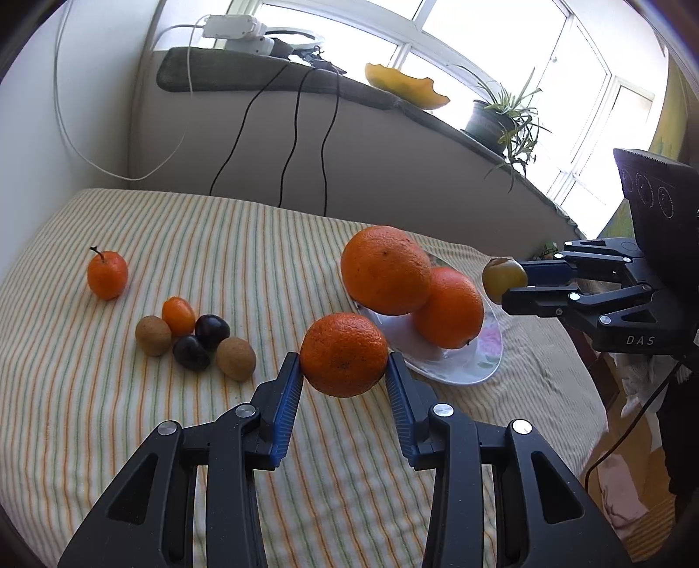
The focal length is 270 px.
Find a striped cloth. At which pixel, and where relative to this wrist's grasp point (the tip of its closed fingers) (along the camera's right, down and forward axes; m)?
(218,244), offset (-0.121, -0.079, 0.105)

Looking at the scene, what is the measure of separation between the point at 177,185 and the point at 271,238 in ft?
0.950

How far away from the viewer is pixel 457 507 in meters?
0.039

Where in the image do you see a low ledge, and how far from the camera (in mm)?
(393, 144), 453 mm

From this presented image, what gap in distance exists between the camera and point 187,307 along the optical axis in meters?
0.163

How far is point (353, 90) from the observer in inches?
14.36

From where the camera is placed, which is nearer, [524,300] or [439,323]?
[524,300]

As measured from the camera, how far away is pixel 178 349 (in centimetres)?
13.9

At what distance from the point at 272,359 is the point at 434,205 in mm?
534

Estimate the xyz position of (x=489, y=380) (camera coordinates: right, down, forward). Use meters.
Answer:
(0.148, 0.092, 0.236)

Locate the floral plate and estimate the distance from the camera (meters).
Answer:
(480, 362), 0.217 meters

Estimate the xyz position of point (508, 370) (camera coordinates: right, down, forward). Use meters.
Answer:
(0.187, 0.092, 0.257)

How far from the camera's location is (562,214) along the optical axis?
0.671 meters

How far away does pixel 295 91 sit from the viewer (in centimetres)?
33.9

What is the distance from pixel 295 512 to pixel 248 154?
0.472 m

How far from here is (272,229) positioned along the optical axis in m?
0.286

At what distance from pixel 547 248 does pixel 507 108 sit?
0.558 metres

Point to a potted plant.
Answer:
(498,122)

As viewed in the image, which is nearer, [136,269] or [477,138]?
[136,269]

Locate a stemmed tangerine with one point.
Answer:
(107, 275)

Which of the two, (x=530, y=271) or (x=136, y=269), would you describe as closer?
(x=530, y=271)

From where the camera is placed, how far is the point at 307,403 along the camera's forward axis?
0.162 m
